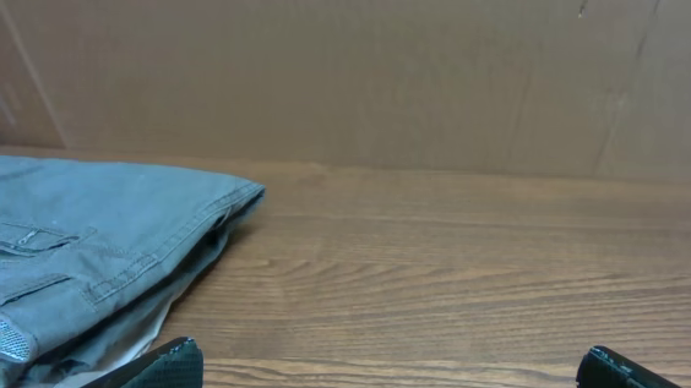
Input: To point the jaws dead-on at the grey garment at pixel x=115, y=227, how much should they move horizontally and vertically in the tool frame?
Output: The in-plane displacement from the gripper axis to the grey garment at pixel x=115, y=227 amounts to 0.213 m left and 0.065 m down.
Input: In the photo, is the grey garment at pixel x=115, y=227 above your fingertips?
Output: Yes.
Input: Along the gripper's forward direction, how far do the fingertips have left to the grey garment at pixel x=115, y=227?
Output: 0.198 m.
